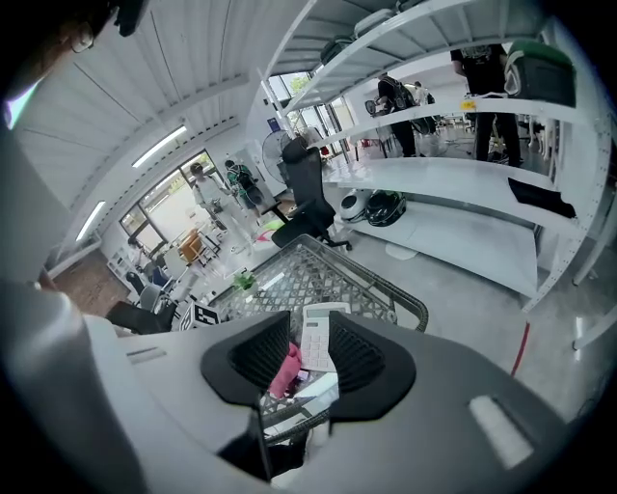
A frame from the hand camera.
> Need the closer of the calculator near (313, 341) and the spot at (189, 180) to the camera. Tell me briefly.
Closer: the calculator near (313, 341)
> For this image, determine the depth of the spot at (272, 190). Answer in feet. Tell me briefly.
It's 13.2 feet away.
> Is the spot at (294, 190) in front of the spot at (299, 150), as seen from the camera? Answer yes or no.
no
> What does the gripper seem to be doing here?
It seems to be reaching over a glass-topped table to pick up or handle one of the small items there.
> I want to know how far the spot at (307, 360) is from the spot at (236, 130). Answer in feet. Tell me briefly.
Around 16.4 feet, point to point.
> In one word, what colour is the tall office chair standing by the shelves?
Black
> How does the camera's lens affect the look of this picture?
It is a very wide fisheye view, with curved lines and dark corners.
